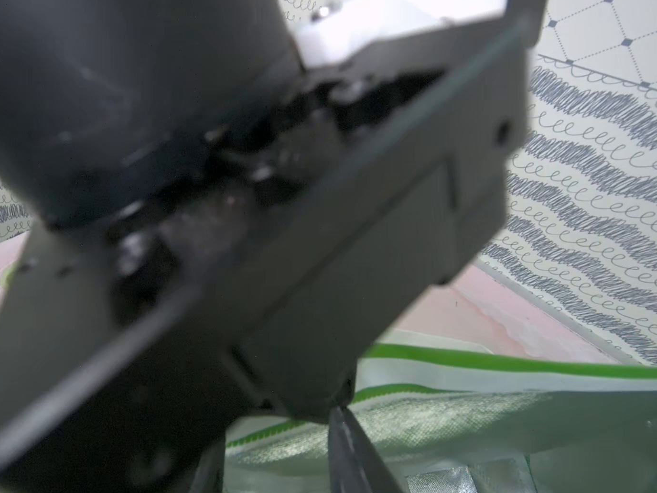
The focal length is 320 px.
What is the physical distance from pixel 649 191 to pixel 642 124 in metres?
0.072

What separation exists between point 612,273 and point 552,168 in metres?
0.148

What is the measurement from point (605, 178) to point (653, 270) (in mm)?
118

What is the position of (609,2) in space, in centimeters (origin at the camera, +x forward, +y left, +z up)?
(37.1, -27.5, 22.7)

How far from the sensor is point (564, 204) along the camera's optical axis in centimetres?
47.7

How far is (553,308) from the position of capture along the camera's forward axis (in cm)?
54.6

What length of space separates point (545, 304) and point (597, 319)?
56 mm

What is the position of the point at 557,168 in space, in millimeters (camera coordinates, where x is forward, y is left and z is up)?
(463, -283, 93)

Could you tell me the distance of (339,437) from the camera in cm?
8.1

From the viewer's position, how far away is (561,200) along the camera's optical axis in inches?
18.81

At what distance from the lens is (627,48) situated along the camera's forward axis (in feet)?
1.247

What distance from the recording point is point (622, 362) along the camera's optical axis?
0.500 meters

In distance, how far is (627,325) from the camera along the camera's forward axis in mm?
499

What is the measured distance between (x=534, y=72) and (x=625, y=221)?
0.643 feet

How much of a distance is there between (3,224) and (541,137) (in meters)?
0.798

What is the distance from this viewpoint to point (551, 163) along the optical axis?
465 mm

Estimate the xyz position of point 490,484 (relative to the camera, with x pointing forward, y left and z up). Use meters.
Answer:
(0.350, -0.153, -0.217)

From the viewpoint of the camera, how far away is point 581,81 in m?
0.411
